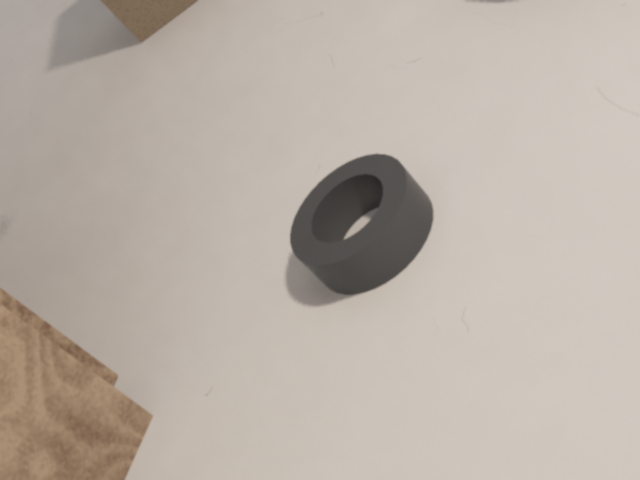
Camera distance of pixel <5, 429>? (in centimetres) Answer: 33.7 cm, roughly.
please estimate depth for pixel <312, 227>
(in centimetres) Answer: I'd say 36.8 cm.
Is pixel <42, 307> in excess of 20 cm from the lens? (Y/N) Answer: Y
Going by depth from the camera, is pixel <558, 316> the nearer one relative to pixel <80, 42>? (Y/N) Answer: Y
